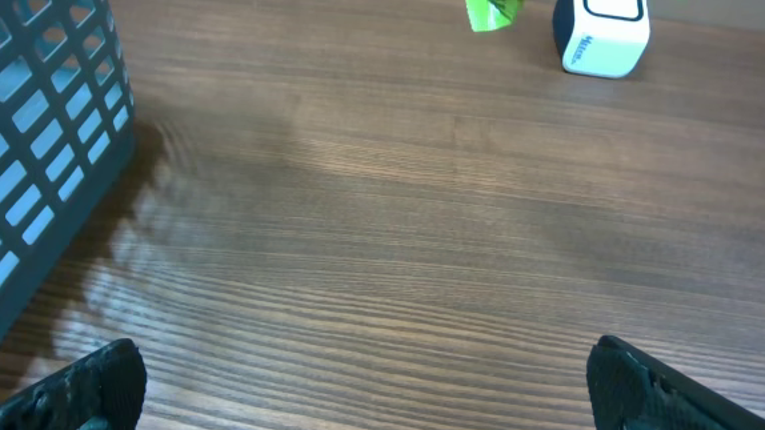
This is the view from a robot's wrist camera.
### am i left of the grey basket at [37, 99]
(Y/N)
N

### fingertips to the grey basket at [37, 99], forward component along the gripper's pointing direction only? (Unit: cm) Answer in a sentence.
The gripper's remaining advance to be level with the grey basket at [37, 99] is 17.7 cm.

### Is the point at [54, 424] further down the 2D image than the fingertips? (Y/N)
Y.

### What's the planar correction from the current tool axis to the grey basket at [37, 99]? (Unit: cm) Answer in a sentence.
In the tool frame, pointing the fingers straight at the grey basket at [37, 99] calls for a shift of 19.0 cm to the left and 2.0 cm up.

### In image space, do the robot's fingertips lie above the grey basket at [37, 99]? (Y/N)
N.

